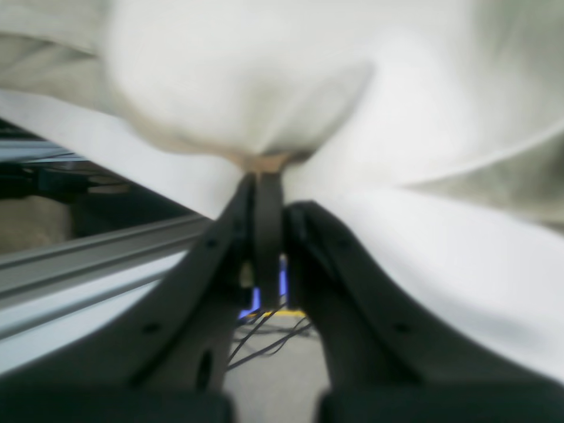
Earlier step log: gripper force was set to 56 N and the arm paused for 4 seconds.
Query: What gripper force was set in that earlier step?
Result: 56 N
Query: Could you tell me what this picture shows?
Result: A blurry close-up shows dark gripper fingers at a bunched piece of pale fabric, with silvery rails to the left and cables on a grey floor below.
Query: How far is the surface at (346, 268) from where the picture was taken? In inches, please.
Result: approximately 3.0 in
Query: Give me the range from the camera to the surface at (111, 154). In inches, please.
Result: approximately 9.3 in
Query: Farther one, the surface at (64, 249) or the aluminium rail near (21, 295)?
Result: the surface at (64, 249)
Query: Can you tell how far the surface at (123, 250) is from the camera? In inches, please.
Result: approximately 10.2 in
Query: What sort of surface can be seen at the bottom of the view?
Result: A plain grey floor
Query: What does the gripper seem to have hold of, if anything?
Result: Pale, whitish fabric
